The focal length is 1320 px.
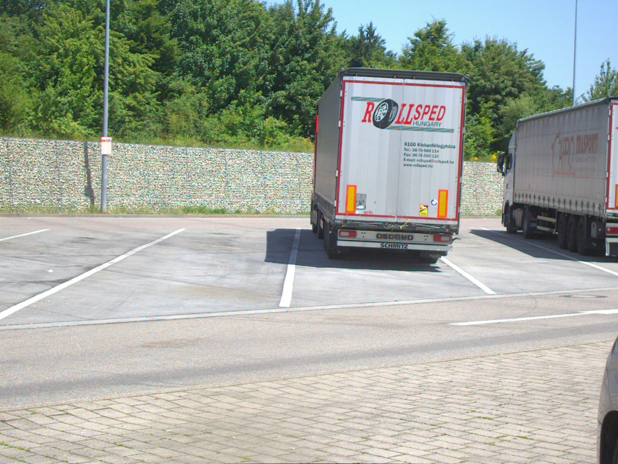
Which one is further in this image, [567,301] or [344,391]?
[567,301]

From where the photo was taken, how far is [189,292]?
811 inches

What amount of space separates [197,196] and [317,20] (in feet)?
47.1

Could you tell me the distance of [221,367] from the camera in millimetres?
11774

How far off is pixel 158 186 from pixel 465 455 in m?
43.4

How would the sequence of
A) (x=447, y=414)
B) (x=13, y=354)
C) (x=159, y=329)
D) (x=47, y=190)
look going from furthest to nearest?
(x=47, y=190), (x=159, y=329), (x=13, y=354), (x=447, y=414)

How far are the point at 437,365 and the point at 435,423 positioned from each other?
2680mm

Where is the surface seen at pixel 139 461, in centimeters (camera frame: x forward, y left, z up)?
(702, 90, -121)

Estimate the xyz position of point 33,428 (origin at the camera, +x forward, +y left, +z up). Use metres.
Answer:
(7.84, 1.63, -1.15)

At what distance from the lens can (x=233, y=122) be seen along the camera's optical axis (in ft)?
185

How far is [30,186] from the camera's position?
152 feet

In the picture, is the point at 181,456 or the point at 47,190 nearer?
the point at 181,456

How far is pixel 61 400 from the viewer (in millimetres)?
9692

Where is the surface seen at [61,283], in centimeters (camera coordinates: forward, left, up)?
(2103, 393, -81)

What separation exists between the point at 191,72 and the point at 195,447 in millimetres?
49507

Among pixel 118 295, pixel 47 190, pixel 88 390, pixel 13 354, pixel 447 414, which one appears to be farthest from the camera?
pixel 47 190

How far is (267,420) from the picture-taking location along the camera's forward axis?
27.2 feet

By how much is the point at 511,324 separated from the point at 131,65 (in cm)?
3861

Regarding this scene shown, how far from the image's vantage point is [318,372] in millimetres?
11563

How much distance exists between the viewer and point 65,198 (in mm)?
47199

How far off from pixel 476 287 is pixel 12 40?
3315 cm

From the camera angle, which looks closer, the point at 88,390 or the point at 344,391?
the point at 344,391

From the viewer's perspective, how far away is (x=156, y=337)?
14.6 m
